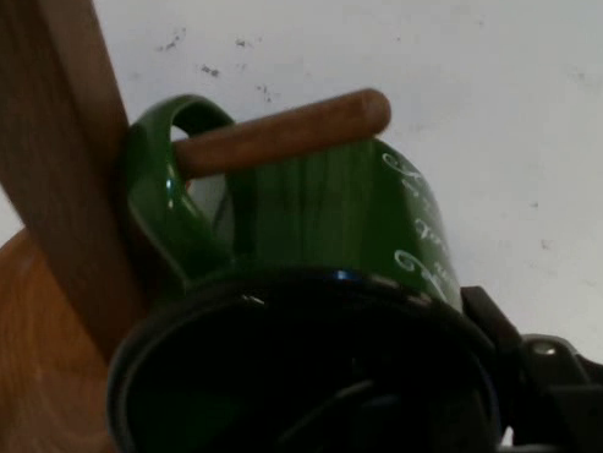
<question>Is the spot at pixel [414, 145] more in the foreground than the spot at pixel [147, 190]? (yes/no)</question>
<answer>No.</answer>
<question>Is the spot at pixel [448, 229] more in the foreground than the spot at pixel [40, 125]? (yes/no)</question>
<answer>No.</answer>
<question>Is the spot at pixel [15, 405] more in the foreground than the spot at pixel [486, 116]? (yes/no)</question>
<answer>Yes.</answer>
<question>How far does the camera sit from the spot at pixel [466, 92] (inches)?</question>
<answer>Around 14.6 inches.</answer>
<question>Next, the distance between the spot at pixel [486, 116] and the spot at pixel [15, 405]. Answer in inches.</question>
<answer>That's roughly 9.6 inches.</answer>
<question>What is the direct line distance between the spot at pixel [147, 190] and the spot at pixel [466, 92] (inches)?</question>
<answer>Looks like 10.1 inches.</answer>
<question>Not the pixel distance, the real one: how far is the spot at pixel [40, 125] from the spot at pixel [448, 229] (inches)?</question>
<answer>They're about 9.0 inches apart.</answer>
